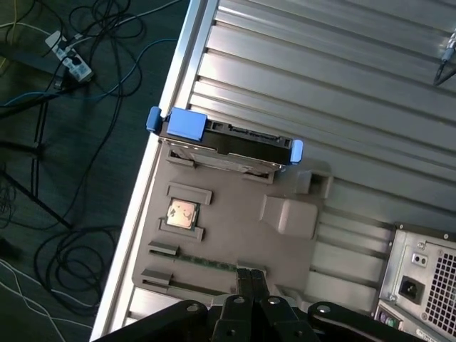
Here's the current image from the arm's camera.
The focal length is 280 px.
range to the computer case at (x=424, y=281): 12 inches
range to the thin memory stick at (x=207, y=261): 14 inches
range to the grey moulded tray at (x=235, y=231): 14 inches
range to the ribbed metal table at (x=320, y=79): 15 inches
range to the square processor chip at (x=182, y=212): 14 inches
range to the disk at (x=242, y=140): 8 inches
